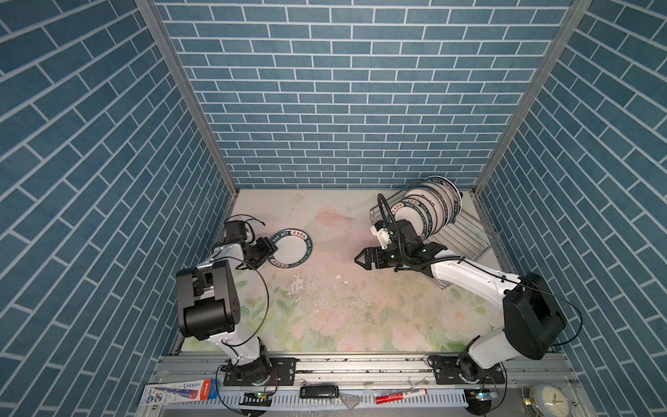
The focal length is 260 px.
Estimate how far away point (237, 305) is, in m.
0.52
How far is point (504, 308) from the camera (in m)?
0.46
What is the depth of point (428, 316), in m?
0.86
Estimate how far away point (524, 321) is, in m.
0.43
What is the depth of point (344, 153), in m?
1.11
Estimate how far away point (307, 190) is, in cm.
124.1
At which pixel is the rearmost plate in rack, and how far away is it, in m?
(439, 177), 1.006 m
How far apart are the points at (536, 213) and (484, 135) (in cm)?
37.1
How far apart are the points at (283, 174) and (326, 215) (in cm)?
28.8
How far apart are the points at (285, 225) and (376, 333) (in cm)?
56.4
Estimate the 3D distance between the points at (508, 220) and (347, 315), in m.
0.76
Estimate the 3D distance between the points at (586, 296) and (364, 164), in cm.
86.2
